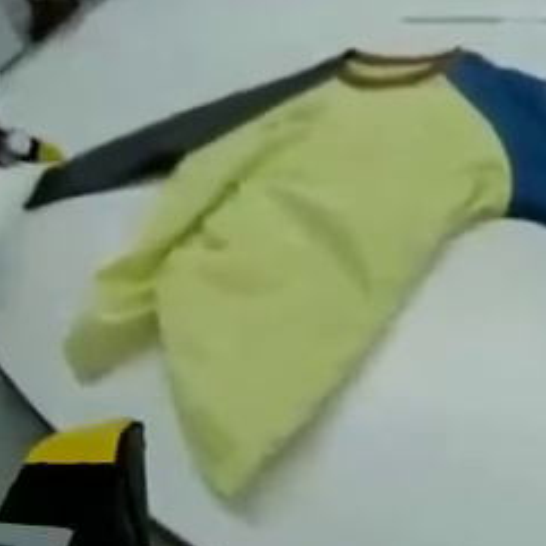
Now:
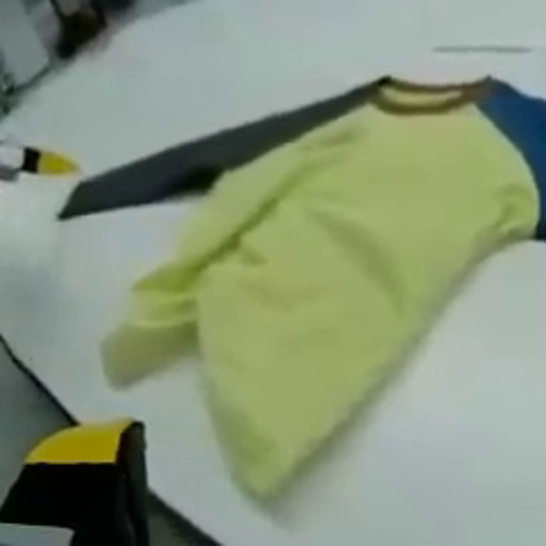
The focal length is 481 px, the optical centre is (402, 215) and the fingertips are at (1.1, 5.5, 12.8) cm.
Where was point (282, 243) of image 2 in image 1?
[244, 226]
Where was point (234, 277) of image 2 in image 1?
[196, 263]
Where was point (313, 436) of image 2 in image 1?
[279, 433]
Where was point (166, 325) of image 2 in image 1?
[129, 316]
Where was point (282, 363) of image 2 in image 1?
[246, 354]
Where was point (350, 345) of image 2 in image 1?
[315, 333]
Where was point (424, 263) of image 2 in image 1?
[392, 245]
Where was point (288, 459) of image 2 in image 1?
[253, 457]
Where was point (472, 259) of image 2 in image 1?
[442, 239]
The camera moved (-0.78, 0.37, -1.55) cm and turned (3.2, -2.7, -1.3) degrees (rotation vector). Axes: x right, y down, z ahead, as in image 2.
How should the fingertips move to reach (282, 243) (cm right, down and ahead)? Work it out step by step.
Match in image 1: (244, 226)
Lens distortion: too large to triangulate
Depth ≈ 36.2 cm
Right of the camera ≈ -9.2 cm
Down from the camera ≈ 2.1 cm
Offset = (right, down, depth) - fingertips = (-9.2, 2.1, 36.2) - (1.1, 5.5, 12.8) = (-10.3, -3.4, 23.4) cm
Would the fingertips close on that exact spot? no
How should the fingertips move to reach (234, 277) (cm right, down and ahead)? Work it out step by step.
Match in image 1: (196, 263)
Lens distortion: too large to triangulate
Depth ≈ 32.3 cm
Right of the camera ≈ -11.8 cm
Down from the camera ≈ 4.4 cm
Offset = (right, down, depth) - fingertips = (-11.8, 4.4, 32.3) - (1.1, 5.5, 12.8) = (-12.9, -1.1, 19.5) cm
Would the fingertips close on that exact spot? no
